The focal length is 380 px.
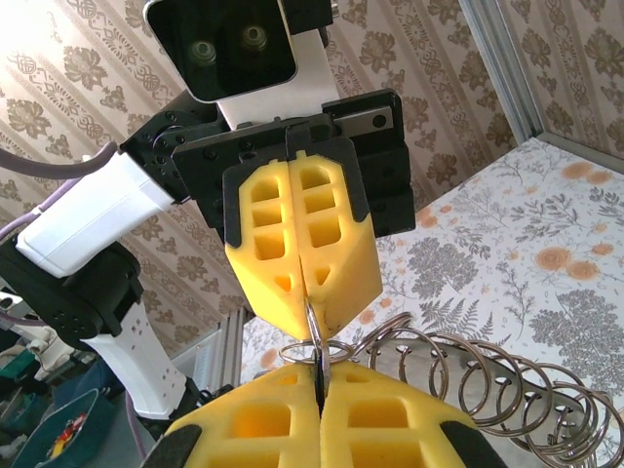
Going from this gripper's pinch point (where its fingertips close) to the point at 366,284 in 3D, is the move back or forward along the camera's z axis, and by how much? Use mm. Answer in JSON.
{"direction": "forward", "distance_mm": 33}

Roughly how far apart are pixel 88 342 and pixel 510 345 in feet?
1.588

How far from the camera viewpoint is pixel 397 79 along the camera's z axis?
702 mm

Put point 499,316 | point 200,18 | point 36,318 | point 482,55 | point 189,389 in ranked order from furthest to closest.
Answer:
point 482,55
point 189,389
point 499,316
point 36,318
point 200,18

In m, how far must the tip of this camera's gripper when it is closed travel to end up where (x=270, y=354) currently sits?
0.659

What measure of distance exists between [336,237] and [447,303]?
1.572 ft

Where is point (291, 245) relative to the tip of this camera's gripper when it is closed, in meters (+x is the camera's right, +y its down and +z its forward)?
(-0.009, -0.032, 0.030)

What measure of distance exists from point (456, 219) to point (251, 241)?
0.617 metres

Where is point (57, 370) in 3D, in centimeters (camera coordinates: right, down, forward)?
(-89.9, 47.8, 131.2)

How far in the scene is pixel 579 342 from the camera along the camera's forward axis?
1.352 feet

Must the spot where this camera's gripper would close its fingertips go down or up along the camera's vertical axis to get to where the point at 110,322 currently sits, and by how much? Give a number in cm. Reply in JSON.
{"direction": "down", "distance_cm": 6.0}

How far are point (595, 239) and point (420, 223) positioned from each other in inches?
11.52

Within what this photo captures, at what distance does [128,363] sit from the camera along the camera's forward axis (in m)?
0.458

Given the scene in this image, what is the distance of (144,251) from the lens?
0.813 meters

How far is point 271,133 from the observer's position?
0.160m

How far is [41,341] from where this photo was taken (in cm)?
130.9

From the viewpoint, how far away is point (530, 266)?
0.517 metres

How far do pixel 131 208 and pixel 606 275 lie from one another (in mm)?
520

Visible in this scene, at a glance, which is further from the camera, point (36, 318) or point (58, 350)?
point (58, 350)

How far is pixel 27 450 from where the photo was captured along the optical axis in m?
0.897

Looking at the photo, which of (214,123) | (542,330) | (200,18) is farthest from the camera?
(542,330)

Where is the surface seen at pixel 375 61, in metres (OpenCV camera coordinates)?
(0.110, -0.310, 0.684)

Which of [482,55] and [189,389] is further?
[482,55]

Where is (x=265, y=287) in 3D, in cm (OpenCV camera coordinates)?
(-1.5, 1.6, 11.7)

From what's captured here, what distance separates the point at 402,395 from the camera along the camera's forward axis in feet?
0.235

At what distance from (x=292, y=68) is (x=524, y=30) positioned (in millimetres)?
639

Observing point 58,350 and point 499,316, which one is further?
point 58,350
